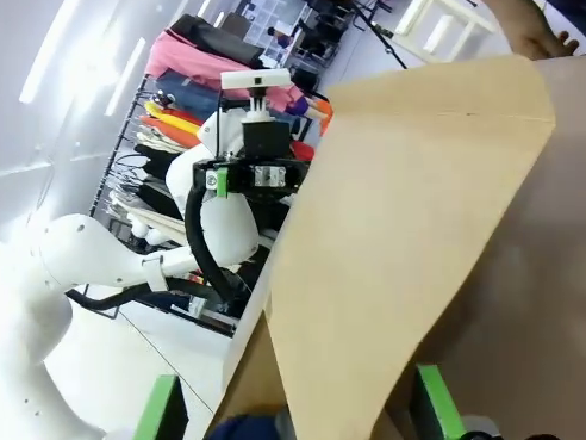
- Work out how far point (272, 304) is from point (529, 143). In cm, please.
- 24 cm
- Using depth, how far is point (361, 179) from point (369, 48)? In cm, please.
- 471 cm
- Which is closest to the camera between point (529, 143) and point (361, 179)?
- point (529, 143)
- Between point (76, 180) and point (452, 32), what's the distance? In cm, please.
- 442 cm
